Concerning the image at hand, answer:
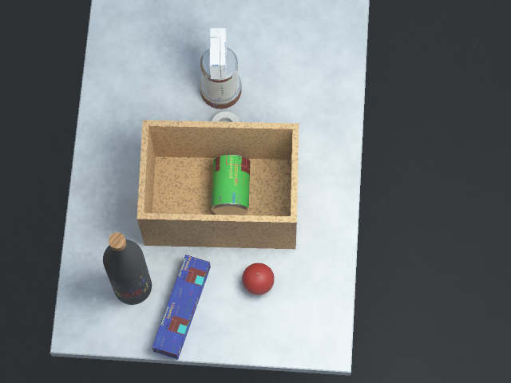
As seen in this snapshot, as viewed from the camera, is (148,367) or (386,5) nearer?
(148,367)

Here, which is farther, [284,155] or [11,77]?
[11,77]

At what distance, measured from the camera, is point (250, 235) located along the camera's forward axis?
112.51 inches

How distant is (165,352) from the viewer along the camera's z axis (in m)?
2.834

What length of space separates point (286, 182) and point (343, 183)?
0.379ft

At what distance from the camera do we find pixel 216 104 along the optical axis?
9.863ft

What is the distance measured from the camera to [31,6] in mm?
3976

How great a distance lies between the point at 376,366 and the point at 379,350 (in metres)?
0.041

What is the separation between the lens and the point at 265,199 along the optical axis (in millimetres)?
2965

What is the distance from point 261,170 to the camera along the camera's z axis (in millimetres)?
2986

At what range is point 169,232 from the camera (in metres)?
2.853

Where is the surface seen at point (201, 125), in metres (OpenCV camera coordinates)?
(-0.103, -0.126, 2.840)

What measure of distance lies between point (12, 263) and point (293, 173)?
117.8 centimetres

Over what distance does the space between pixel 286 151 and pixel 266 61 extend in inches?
8.99

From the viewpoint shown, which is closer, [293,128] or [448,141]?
[293,128]

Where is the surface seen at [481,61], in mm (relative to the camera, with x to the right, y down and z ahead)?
(594, -344, 3904)

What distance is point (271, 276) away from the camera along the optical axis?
2867 mm
